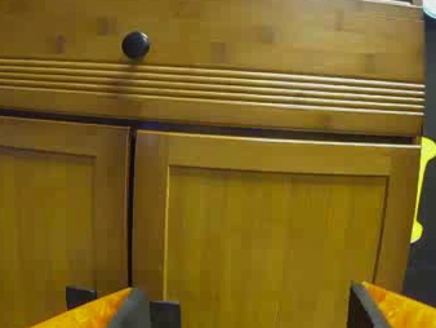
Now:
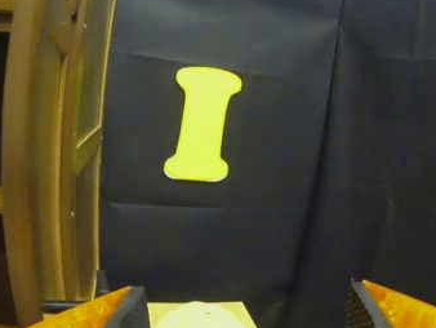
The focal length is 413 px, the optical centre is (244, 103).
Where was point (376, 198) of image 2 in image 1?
out of view
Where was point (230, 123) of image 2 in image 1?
[426, 186]
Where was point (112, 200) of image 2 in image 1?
hidden
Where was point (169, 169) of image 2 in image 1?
hidden
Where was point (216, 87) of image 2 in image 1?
hidden
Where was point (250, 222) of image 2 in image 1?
out of view
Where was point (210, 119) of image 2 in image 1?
hidden
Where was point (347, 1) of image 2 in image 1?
out of view
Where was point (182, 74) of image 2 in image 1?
hidden
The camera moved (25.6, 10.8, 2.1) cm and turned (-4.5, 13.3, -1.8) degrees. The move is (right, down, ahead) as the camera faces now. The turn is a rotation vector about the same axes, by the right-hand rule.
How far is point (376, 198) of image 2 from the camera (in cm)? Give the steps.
Same point in image 1: out of view, so can't triangulate
Estimated depth ≈ 94.4 cm
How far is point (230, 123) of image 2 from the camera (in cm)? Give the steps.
Same point in image 1: (426, 186)
Lens distortion: too large to triangulate
Estimated depth ≈ 102.3 cm
